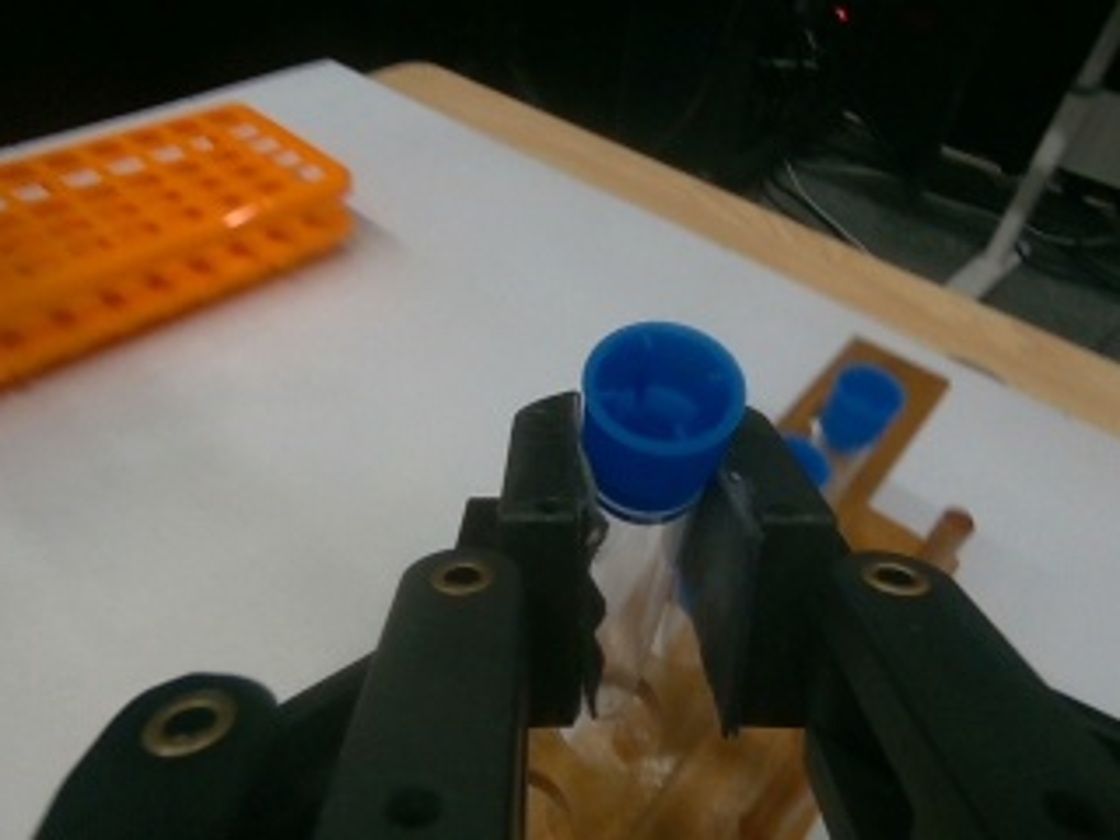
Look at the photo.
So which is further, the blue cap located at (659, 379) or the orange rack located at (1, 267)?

Of the two, the blue cap located at (659, 379) and the orange rack located at (1, 267), the farther is the orange rack.

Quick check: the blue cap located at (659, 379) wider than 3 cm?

No

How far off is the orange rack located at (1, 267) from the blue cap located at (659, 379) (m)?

The blue cap located at (659, 379) and the orange rack located at (1, 267) are 0.355 m apart.

